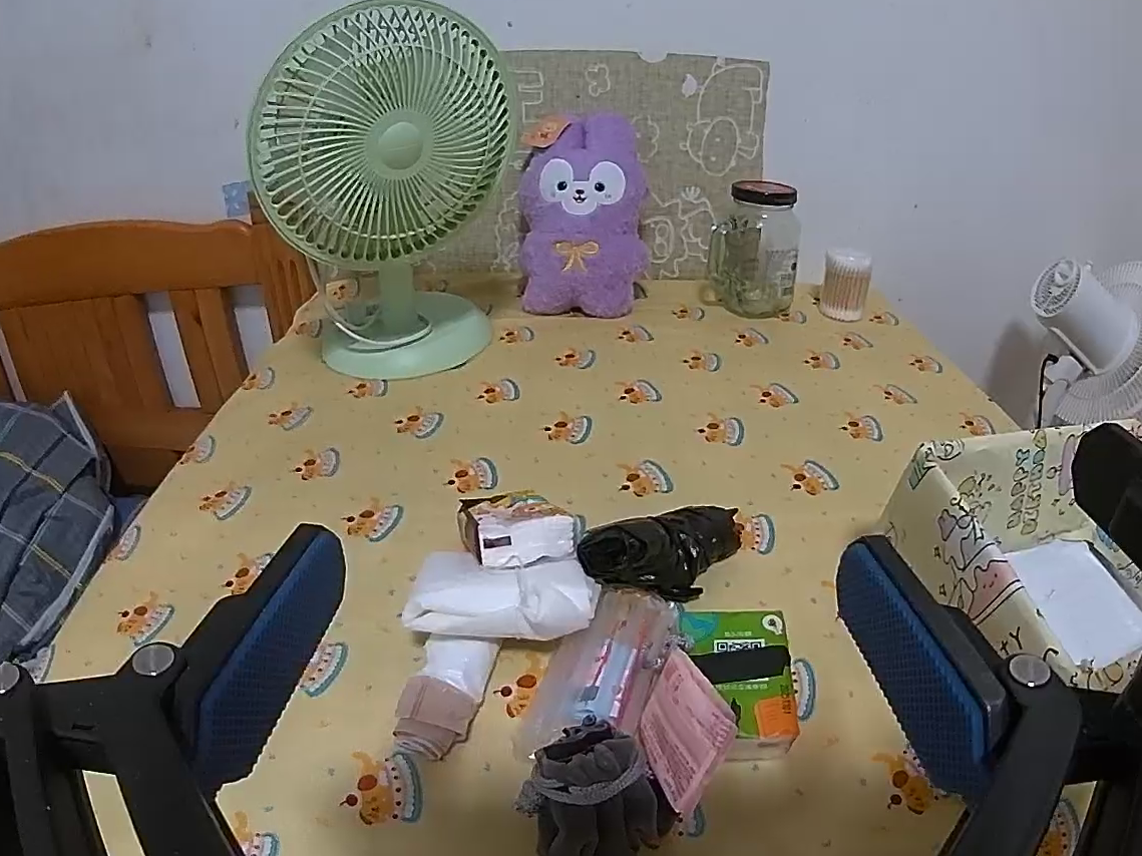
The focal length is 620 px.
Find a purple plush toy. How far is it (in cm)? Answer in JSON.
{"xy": [583, 187], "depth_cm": 62.7}
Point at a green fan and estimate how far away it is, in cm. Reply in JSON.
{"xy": [382, 119], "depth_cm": 40.1}
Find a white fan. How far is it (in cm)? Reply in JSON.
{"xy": [1112, 310], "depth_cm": 59.3}
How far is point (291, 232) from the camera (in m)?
0.422
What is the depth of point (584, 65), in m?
0.648
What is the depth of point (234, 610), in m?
0.077
